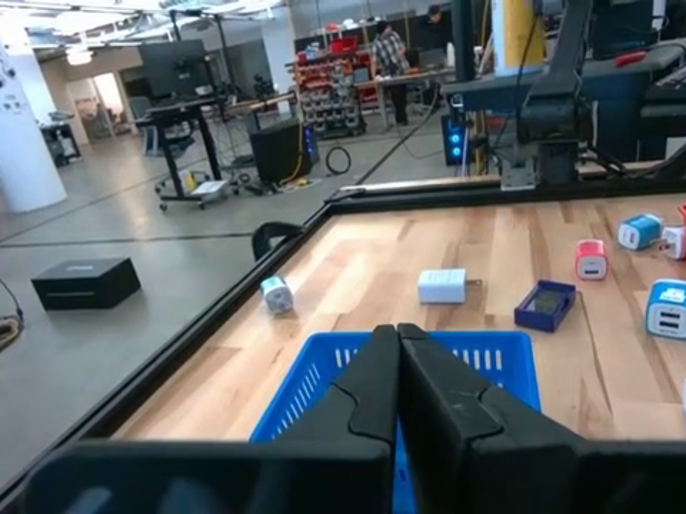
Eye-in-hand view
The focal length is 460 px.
line length the point at (216, 210) to the point at (603, 44) (cm): 344.6
direct distance the point at (595, 70)–the point at (410, 427) (cm): 105.8
depth reading for the point at (410, 427) (cm): 8.4
camera depth of the point at (603, 44) (cm): 110.6
camera range to the point at (216, 210) (cm): 407.8
